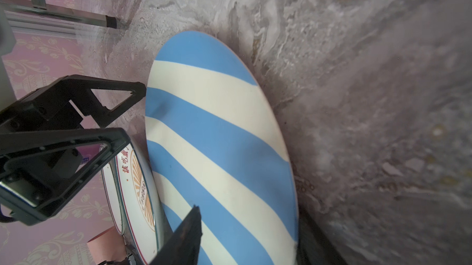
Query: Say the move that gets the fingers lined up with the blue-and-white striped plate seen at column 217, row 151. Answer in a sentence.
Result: Correction is 2.0 centimetres left and 0.6 centimetres up.
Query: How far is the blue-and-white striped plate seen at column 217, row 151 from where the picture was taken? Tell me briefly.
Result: About 13.1 centimetres from the camera.
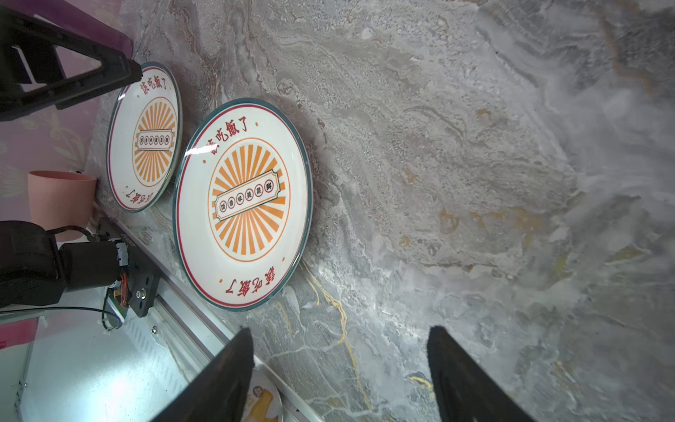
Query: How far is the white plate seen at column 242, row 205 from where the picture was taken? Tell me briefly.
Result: About 25.9 centimetres from the camera.
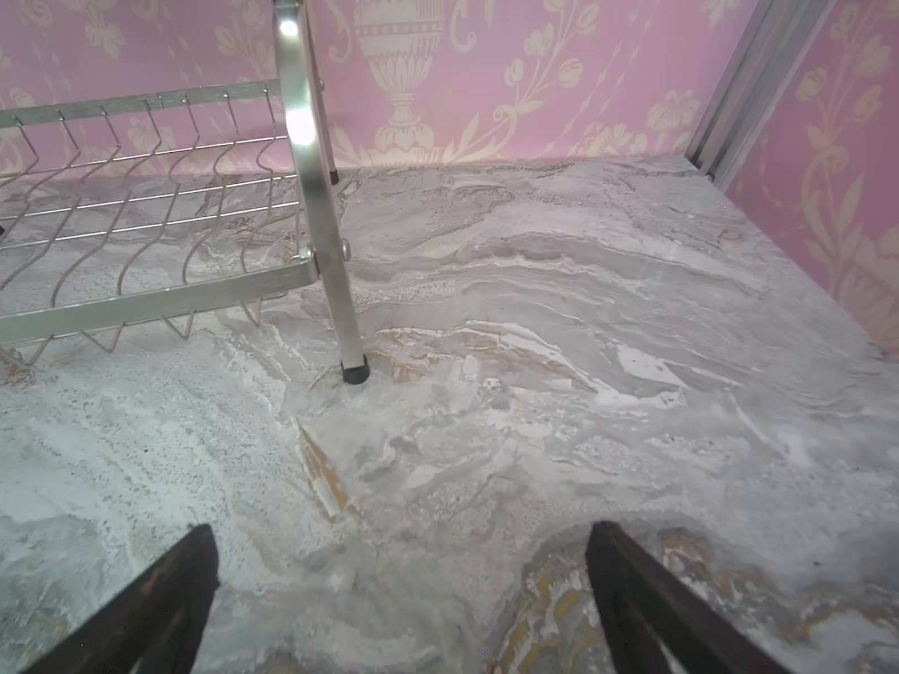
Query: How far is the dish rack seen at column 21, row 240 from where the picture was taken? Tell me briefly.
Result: About 34.0 centimetres from the camera.
